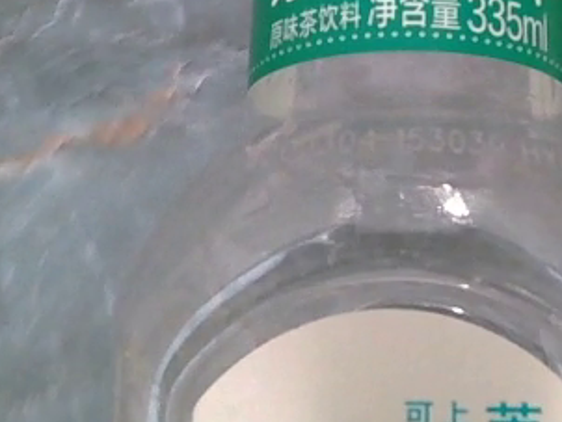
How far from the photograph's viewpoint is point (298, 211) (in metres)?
0.069

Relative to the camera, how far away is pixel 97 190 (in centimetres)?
17.4

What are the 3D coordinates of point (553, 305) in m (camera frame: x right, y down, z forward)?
(0.024, 0.009, 0.062)

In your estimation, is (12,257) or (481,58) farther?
(12,257)

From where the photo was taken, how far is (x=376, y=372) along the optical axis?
62 millimetres

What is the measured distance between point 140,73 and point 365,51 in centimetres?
10.4

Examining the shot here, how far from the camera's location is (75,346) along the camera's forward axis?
0.570 feet

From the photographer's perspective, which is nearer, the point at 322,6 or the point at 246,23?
the point at 322,6

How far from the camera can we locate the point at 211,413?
6.5 cm

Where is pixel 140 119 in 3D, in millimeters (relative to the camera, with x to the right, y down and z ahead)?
(-31, -21, 173)

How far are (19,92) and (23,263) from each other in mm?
39

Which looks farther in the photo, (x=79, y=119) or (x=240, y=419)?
(x=79, y=119)

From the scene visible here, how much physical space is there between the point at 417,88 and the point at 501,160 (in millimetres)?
13

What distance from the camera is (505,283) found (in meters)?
0.063

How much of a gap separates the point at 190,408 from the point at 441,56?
0.143 ft

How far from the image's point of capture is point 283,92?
0.271 ft

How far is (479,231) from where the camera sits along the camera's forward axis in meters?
0.064

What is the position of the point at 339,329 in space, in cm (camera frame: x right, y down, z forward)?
(0.5, 1.0, 6.3)

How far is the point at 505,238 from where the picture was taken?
0.210 feet

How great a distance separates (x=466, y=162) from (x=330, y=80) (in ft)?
0.062
